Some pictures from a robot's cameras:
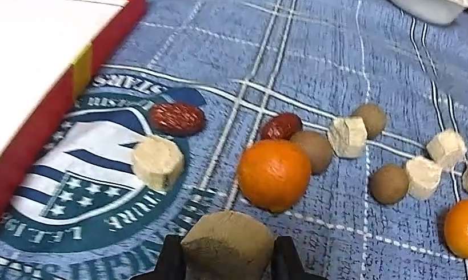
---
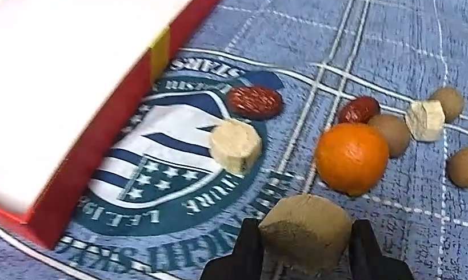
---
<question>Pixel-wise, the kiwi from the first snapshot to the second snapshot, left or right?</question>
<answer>Right</answer>
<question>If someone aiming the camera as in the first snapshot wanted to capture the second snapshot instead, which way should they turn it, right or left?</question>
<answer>Left</answer>
